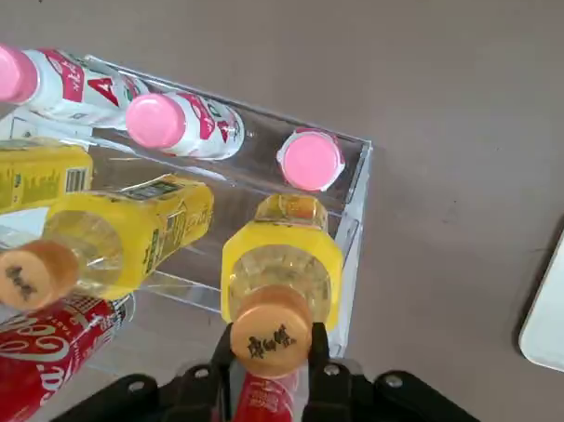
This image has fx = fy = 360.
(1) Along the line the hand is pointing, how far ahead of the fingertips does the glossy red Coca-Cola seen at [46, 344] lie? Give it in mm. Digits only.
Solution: 45
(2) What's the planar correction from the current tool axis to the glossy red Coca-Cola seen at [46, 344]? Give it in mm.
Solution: left: 135, down: 27
